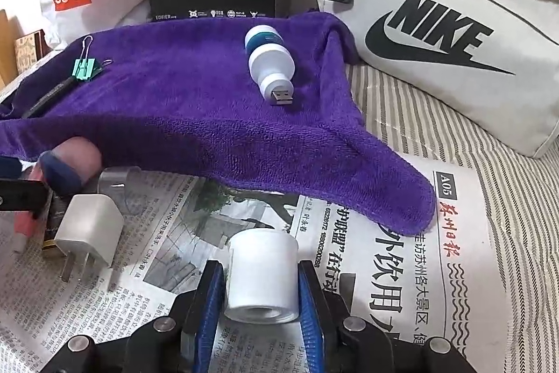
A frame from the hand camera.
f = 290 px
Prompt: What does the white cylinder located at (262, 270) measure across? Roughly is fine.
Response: 3 cm

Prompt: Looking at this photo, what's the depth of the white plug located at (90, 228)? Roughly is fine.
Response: 12 cm

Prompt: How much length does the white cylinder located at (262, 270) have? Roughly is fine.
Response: 4 cm

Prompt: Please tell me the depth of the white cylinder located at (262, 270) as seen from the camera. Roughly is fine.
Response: 10 cm

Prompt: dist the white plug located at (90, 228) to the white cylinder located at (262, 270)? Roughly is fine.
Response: 8 cm

